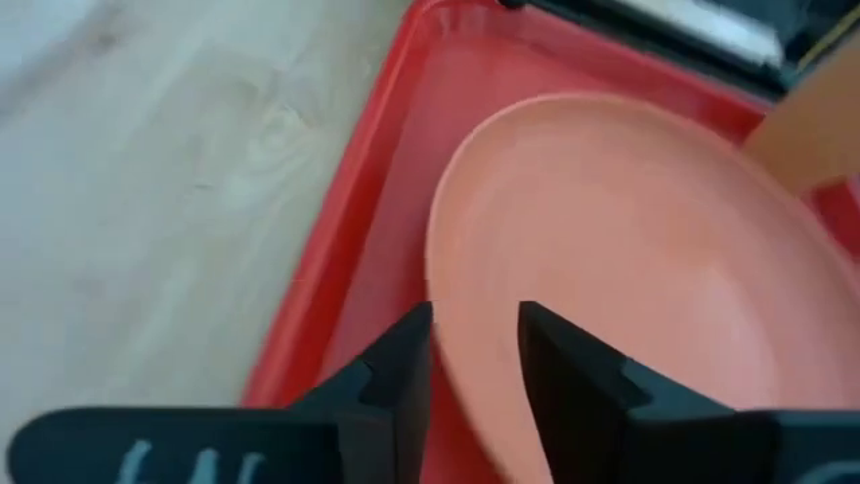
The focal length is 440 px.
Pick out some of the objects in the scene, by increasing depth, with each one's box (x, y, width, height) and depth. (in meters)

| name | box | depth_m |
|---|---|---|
| pink plate | [426, 94, 434, 389] | 0.246 |
| red tray | [243, 0, 524, 483] | 0.277 |
| brown cardboard object | [744, 35, 116, 159] | 0.281 |
| black plastic object | [499, 0, 292, 101] | 0.350 |

